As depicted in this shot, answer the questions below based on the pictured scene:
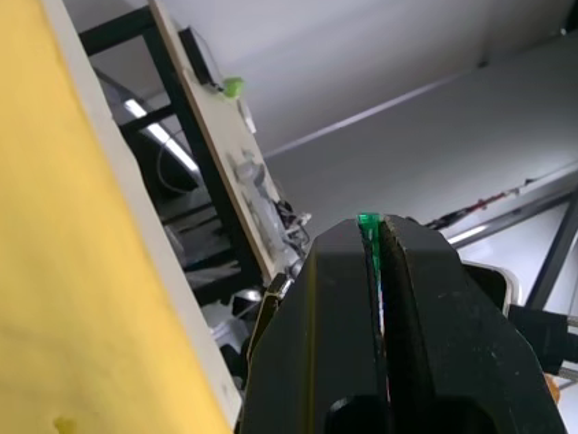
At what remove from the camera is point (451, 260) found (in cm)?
7.7

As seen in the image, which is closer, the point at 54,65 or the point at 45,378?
the point at 45,378

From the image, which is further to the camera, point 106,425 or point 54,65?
point 54,65

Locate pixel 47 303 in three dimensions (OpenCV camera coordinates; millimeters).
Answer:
(-147, 52, 338)

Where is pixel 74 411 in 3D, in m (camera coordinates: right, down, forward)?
(-0.123, 0.111, 0.319)

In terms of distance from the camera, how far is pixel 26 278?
32.8cm

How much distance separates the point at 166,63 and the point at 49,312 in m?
1.04

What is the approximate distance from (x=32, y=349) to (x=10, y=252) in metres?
0.06

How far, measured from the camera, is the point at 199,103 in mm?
1301

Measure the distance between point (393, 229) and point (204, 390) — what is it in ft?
1.68

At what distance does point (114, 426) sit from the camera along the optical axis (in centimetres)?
35.6

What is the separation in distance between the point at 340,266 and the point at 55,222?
1.197 ft

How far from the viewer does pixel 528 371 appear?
6.2cm

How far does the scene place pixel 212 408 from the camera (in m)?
0.56

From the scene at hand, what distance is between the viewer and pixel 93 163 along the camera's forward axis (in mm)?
526

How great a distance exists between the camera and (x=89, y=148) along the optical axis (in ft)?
1.76

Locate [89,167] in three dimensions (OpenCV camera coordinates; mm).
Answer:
(-186, -47, 513)

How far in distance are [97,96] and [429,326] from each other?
25.14 inches

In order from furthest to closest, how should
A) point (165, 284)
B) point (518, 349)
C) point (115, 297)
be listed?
point (165, 284) → point (115, 297) → point (518, 349)

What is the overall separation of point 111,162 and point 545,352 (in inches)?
19.76

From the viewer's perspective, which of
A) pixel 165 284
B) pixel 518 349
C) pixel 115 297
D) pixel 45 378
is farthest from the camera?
pixel 165 284

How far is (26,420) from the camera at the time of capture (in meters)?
0.28
